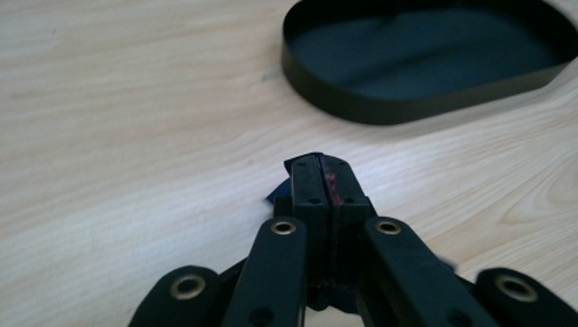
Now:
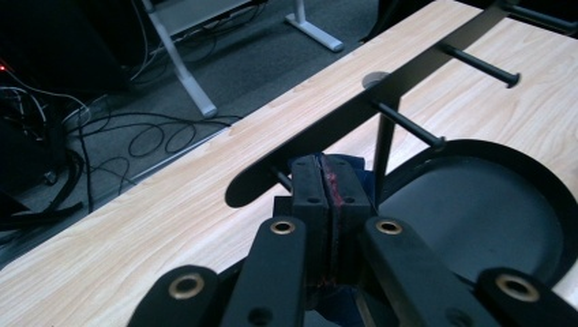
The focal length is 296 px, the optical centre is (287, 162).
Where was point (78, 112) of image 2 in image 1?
out of view
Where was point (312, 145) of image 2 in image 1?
moved
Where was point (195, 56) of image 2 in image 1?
out of view
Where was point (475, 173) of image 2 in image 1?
[492, 20]
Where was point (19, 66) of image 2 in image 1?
out of view
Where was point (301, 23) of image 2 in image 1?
out of view
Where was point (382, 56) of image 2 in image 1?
out of view
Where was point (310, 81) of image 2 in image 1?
out of view
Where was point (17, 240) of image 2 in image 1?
out of view
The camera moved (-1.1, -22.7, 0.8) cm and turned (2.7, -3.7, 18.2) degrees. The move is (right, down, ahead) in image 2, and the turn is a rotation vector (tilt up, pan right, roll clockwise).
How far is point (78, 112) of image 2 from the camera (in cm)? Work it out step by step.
In image 1: out of view, so can't triangulate
Depth ≈ 155.1 cm
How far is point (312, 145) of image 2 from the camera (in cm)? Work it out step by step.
In image 1: it moved, so can't triangulate
Depth ≈ 13.5 cm
